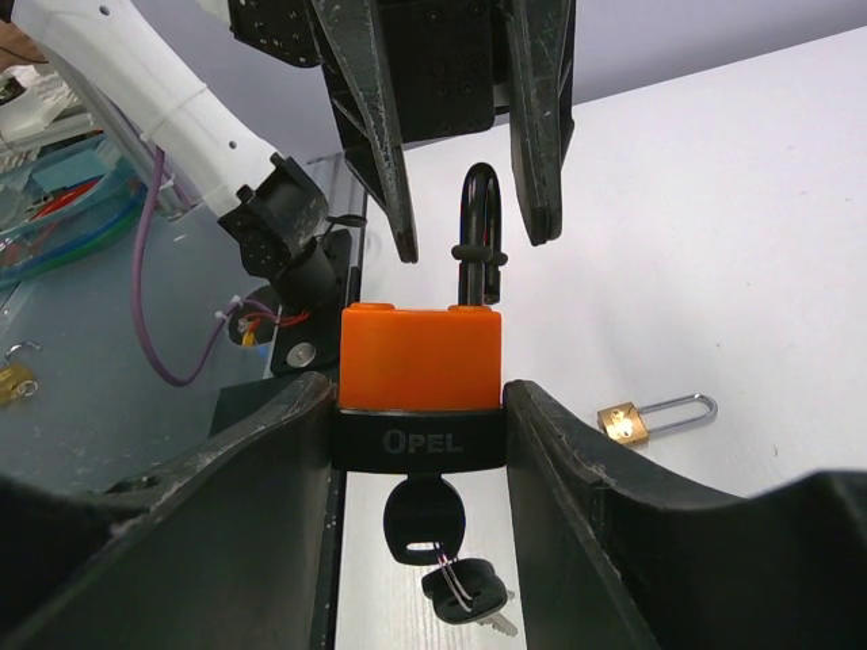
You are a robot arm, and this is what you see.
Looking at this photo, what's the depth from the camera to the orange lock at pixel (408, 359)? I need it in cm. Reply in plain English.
The camera sees the orange lock at pixel (408, 359) at a depth of 13.1 centimetres.

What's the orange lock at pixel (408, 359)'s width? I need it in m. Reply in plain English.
To fit around the orange lock at pixel (408, 359), the fingers should spread 0.025 metres.

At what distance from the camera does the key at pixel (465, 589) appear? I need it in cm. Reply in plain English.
From the viewpoint of this photo, the key at pixel (465, 589) is 13.8 centimetres away.

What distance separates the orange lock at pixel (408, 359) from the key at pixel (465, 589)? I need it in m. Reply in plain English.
The straight-line distance between the orange lock at pixel (408, 359) and the key at pixel (465, 589) is 0.063 metres.

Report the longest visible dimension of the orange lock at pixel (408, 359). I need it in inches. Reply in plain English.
In the real world, the longest dimension of the orange lock at pixel (408, 359) is about 1.6 inches.

